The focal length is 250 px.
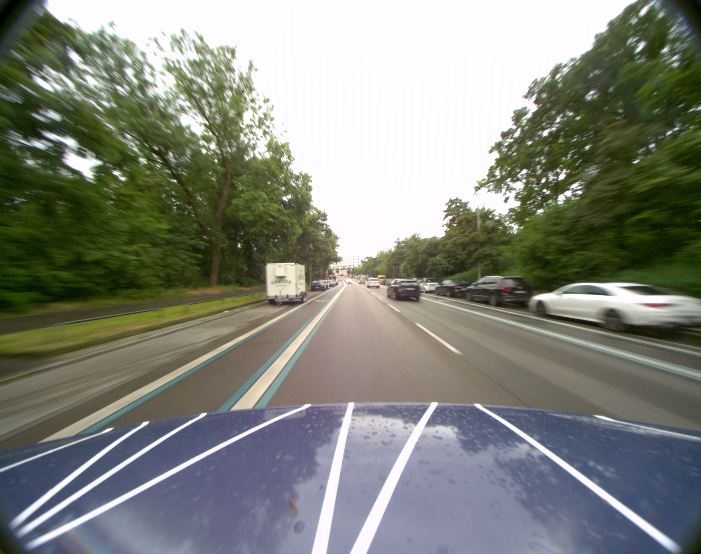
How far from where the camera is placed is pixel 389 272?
76.9 metres

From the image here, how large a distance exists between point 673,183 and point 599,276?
4.52 meters

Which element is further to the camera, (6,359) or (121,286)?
(121,286)

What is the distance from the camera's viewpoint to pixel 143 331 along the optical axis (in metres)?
7.20

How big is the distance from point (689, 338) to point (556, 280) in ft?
25.8

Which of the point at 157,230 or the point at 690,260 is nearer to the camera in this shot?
the point at 690,260

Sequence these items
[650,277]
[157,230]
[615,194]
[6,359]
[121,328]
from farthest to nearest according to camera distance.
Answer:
1. [157,230]
2. [615,194]
3. [650,277]
4. [121,328]
5. [6,359]

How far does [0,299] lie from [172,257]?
9582 millimetres

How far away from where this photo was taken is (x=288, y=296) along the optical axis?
14482mm

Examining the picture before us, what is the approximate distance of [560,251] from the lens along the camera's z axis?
1377 centimetres

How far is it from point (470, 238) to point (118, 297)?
968 inches

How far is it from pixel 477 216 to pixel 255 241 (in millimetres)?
22701

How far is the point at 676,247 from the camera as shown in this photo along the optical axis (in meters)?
12.2

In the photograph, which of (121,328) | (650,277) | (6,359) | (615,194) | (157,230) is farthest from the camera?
(157,230)

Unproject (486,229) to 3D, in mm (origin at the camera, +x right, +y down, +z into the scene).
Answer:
(11432, -4241, 20980)

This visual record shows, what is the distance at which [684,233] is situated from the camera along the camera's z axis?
1284 cm

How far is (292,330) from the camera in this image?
8.07 meters

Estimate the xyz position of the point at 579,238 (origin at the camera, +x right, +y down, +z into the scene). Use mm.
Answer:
(11591, -2080, 12510)

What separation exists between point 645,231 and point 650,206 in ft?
11.2

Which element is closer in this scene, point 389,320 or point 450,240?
point 389,320

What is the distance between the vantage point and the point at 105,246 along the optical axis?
38.1 feet

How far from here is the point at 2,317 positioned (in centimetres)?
851

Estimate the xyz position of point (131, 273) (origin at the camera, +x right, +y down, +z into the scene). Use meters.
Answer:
(-11.33, -0.33, 12.63)
